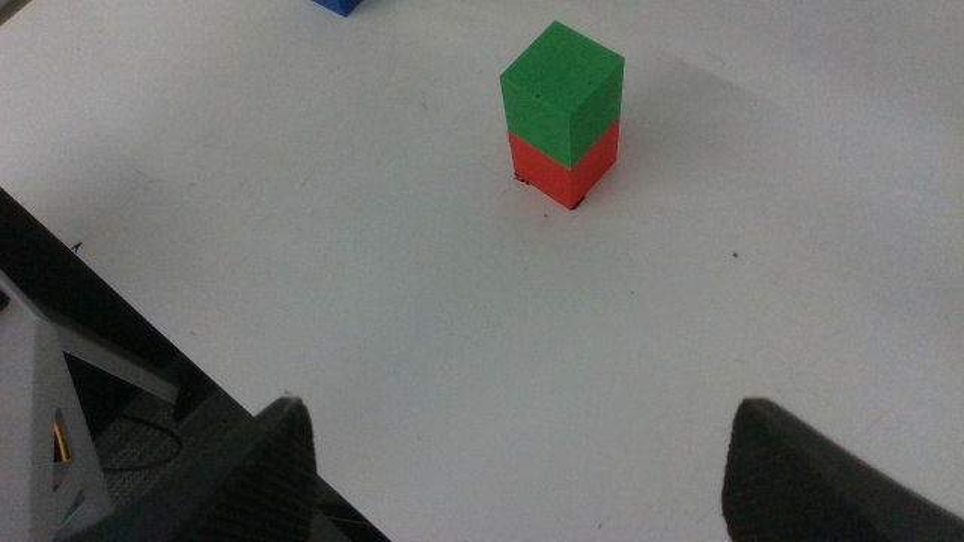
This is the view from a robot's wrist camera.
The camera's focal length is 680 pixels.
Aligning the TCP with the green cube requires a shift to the right.
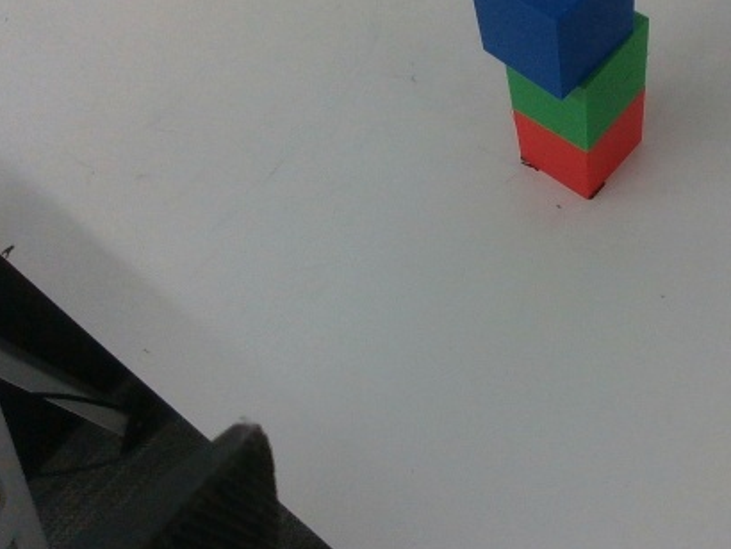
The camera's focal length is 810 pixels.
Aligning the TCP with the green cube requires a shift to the right.
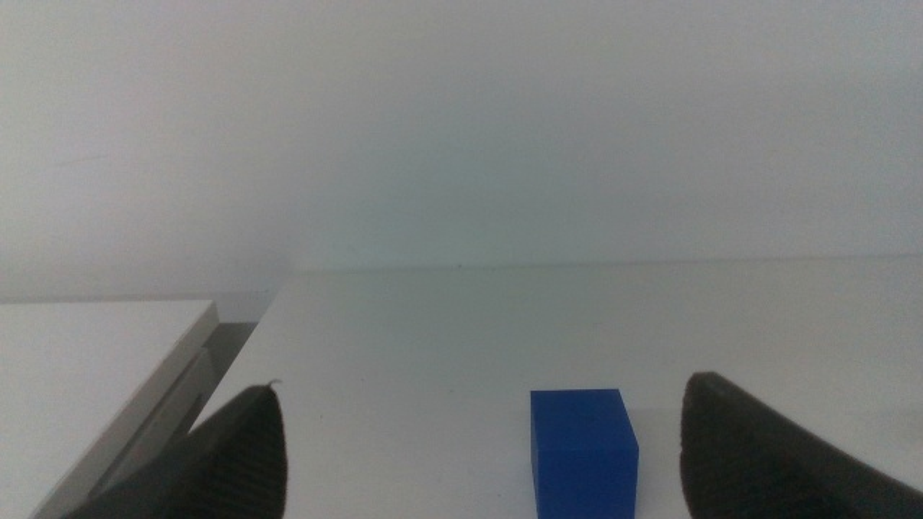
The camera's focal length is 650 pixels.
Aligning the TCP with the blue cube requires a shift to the right.
